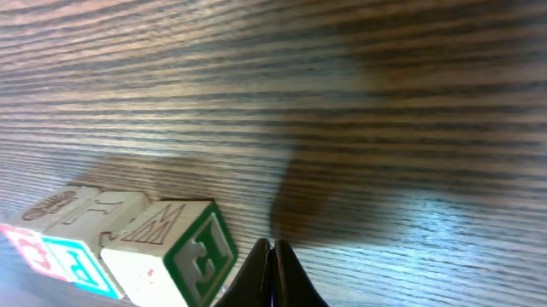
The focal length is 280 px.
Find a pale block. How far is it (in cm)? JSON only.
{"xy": [77, 238], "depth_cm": 9.8}
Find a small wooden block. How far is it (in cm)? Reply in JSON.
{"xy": [169, 257], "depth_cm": 8.5}
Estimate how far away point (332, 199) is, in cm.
8.3
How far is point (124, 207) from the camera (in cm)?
11.2
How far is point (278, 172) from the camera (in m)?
0.086
